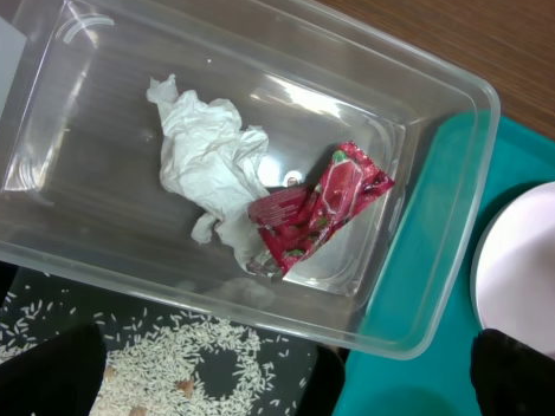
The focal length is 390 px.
Give me the range from the camera to point (122, 254). -> Approx. 12.0 inches
29 inches — is point (7, 317) closer than that to the camera? -> Yes
How far apart are point (124, 368) and point (7, 317) in real space, point to point? -> Approx. 3.7 inches
How far into the scene is point (95, 280), counting from the camera? -> Approx. 8.2 inches
How far is point (499, 200) from me, looking through this camera? -> Approx. 14.3 inches
checking depth order, point (124, 368) or point (66, 273) nearer the camera? -> Point (66, 273)
